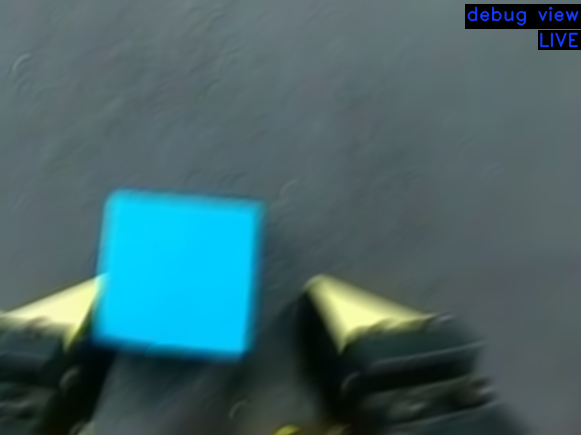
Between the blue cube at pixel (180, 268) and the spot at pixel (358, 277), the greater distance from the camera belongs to the spot at pixel (358, 277).
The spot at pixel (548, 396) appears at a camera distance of 0.127 metres.
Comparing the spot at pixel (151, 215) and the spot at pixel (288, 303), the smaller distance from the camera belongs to the spot at pixel (151, 215).
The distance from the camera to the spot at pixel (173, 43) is 0.124 metres.
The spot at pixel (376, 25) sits 0.131 metres from the camera.
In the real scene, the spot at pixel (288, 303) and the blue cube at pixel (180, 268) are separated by 0.040 metres, point to point.
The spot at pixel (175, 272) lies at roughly 0.091 metres from the camera.
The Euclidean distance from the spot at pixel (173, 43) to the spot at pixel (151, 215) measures 0.061 metres.
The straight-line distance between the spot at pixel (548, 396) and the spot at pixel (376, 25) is 0.132 metres.
